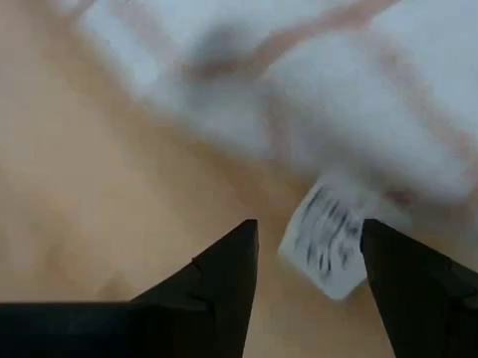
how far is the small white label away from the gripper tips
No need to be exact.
20 mm.
